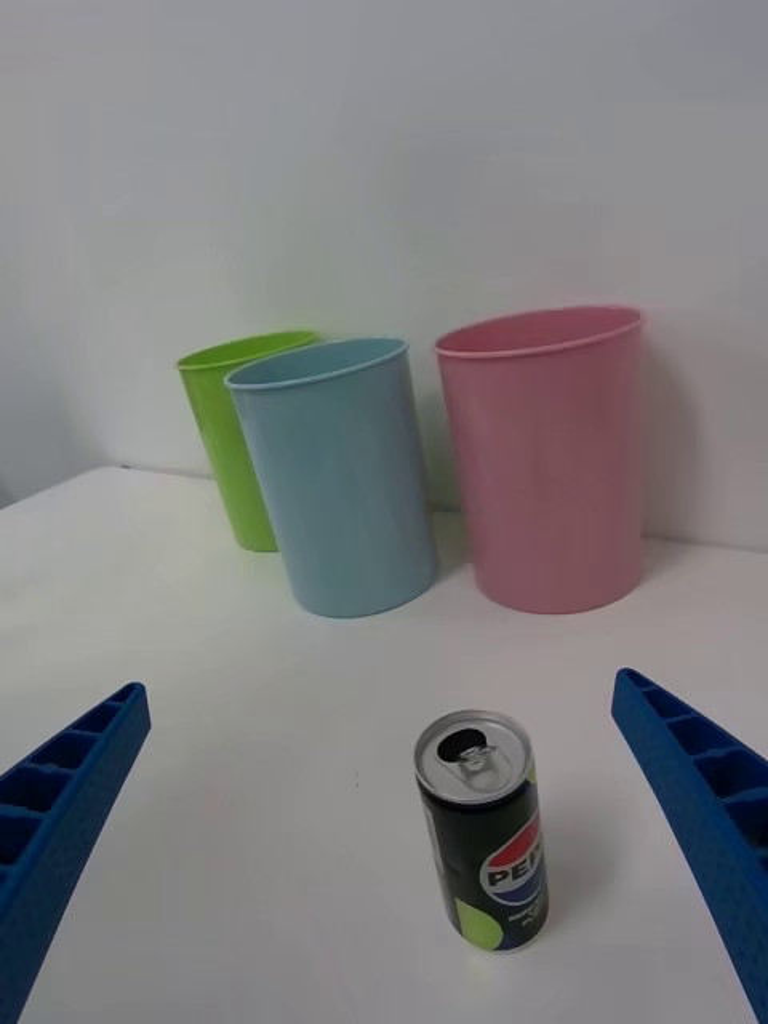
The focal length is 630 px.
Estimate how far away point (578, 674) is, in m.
0.451
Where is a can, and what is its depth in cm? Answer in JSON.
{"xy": [484, 834], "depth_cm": 26.0}
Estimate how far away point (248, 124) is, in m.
0.659
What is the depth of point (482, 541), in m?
0.535
